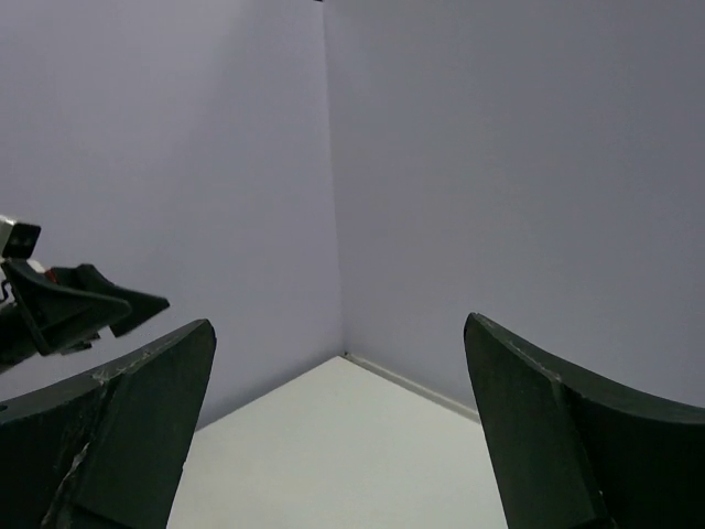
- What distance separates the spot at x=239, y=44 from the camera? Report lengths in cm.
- The depth is 89.4 centimetres.
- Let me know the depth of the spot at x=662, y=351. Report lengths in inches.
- 27.9 inches.
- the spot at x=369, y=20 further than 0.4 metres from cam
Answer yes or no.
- Yes.
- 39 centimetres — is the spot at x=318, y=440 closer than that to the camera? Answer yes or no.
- No.
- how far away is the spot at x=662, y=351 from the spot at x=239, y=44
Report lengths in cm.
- About 97.3 centimetres, straight-line.
